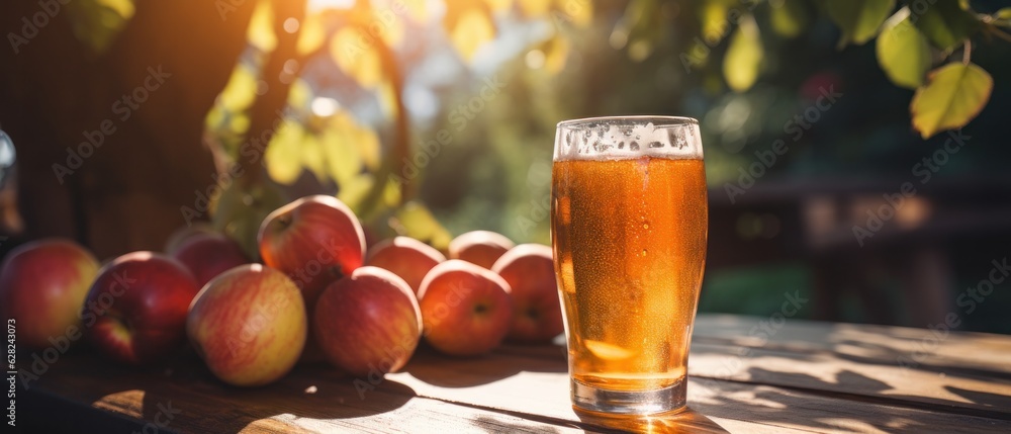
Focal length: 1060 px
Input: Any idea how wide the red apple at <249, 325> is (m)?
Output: 0.070
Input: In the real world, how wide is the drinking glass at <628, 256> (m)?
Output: 0.075
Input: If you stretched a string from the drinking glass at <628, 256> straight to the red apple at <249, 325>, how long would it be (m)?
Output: 0.231
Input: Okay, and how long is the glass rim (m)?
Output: 0.072
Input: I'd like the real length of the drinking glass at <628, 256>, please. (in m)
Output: 0.149
